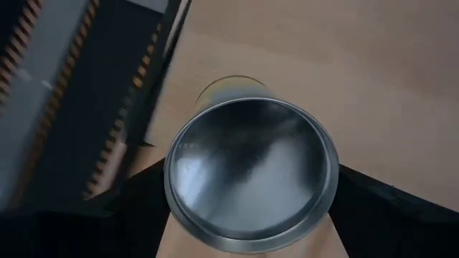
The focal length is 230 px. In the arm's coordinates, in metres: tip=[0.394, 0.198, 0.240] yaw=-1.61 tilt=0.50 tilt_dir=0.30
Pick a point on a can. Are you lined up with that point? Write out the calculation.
Can: at (251, 175)
Going straight down, the gripper lands at: (252, 171)
Error right in the image ≈ 0.000 m
Error up in the image ≈ -0.001 m
Image right, in the arm's axes = (cos(yaw), sin(yaw)) = (cos(-1.61), sin(-1.61)) = (-0.039, -0.999)
Image up, in the arm's axes = (-sin(yaw), cos(yaw)) = (0.999, -0.039)
Move = error right × image right + error up × image up = 0.000 × (-0.039, -0.999) + (-0.001) × (0.999, -0.039) = (-0.001, 0.000) m
Goal = tip + move = (0.394, 0.198) + (-0.001, 0.000) = (0.393, 0.198) m
Length of the move = √((-0.001)² + 0.000²) = 0.001 m
Lined up (within 0.02 m)? 0.001 < 0.02, so yes
